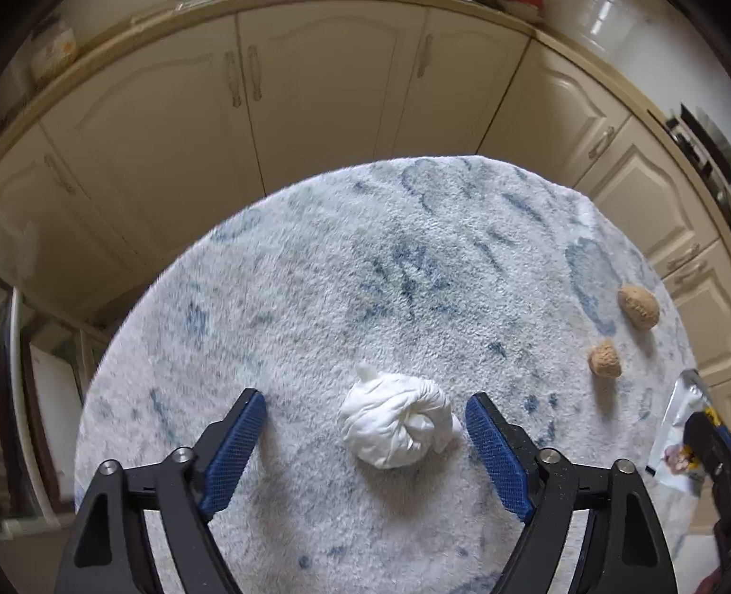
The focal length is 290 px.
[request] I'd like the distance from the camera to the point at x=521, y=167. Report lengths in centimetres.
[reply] About 89.1 cm
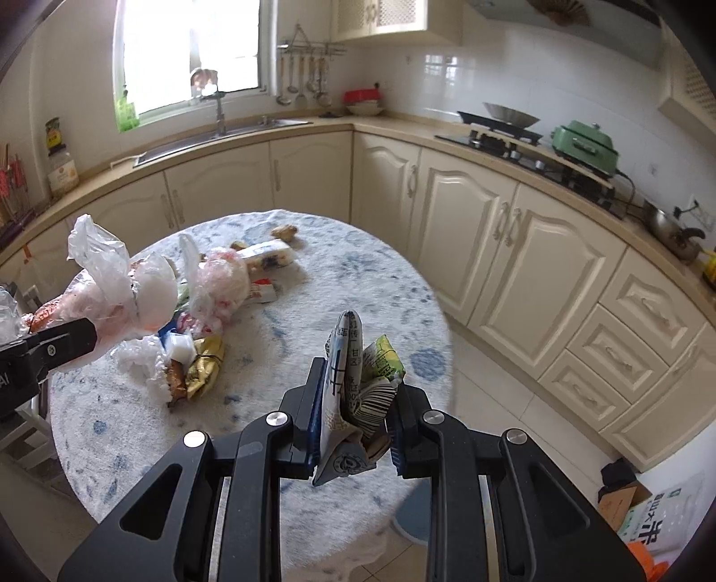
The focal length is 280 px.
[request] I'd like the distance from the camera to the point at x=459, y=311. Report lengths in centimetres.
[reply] About 113.4 cm
